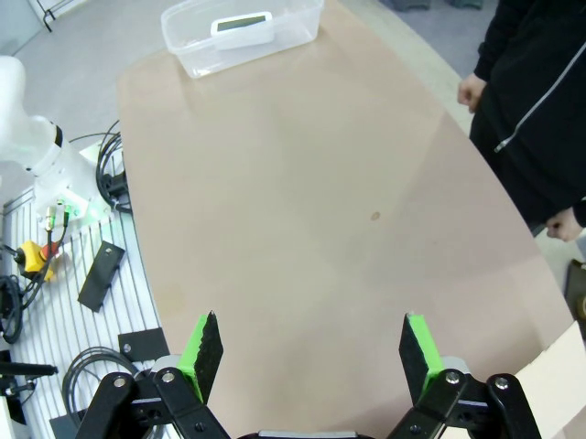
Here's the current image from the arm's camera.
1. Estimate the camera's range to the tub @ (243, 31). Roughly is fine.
54 cm
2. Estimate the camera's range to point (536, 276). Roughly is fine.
43 cm
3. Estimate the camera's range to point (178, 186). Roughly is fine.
54 cm
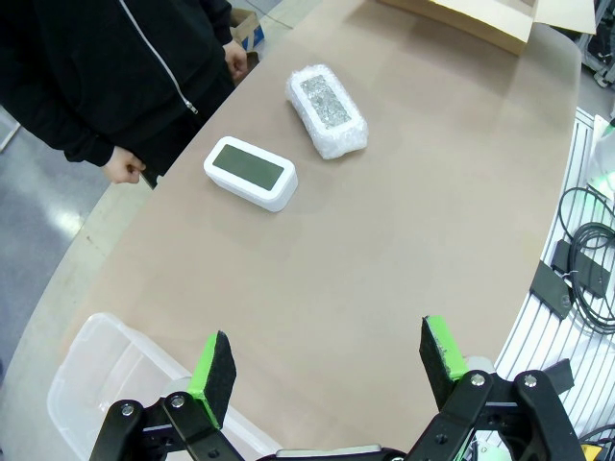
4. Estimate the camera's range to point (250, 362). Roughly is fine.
45 cm
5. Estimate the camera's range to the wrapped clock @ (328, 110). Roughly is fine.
50 cm
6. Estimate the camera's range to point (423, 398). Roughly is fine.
41 cm
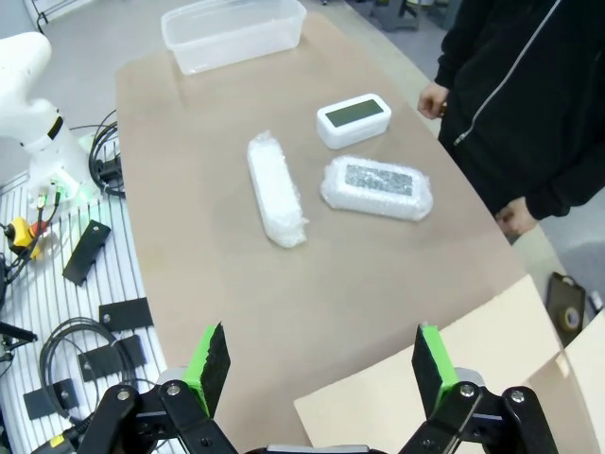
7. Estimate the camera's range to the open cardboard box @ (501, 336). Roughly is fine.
36 cm
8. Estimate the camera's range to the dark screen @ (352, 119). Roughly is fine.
59 cm
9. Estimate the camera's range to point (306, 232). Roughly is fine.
54 cm
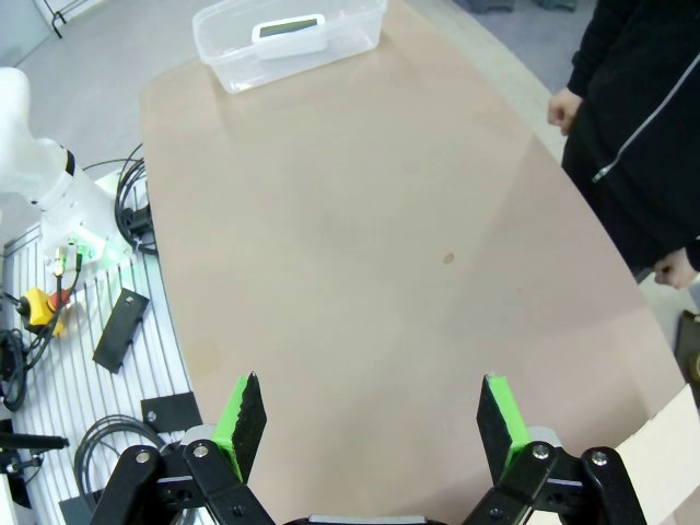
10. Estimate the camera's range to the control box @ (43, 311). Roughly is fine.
58 cm
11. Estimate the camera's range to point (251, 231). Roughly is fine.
53 cm
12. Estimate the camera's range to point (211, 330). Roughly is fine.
48 cm
